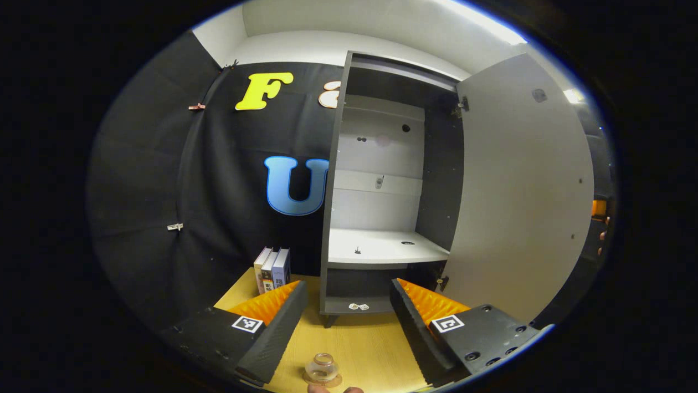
Relative to point 452,177, point 425,147 is further back by 197 mm.
From the camera's viewpoint, the farther of point 294,154 and point 460,98 is point 294,154.
Looking at point 370,70 and point 456,145, what sits nearer the lens is point 370,70.
From where the picture was taken, point 468,142 is about 386 mm away.
Taking depth into account, point 468,142 and point 456,145 are 67 mm apart.
